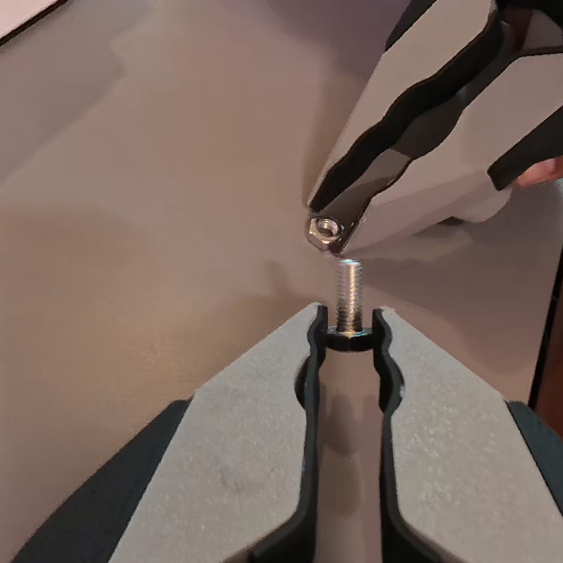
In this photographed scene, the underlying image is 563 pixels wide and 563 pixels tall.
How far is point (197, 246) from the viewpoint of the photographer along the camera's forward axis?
0.200 meters

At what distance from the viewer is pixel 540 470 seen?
0.070 meters

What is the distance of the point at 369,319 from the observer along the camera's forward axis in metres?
0.190

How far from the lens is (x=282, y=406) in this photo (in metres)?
0.091

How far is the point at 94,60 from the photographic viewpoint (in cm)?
24.9

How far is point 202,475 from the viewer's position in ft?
0.252

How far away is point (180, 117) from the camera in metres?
0.237

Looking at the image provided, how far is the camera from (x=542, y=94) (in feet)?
0.508

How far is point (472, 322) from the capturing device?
0.196 meters
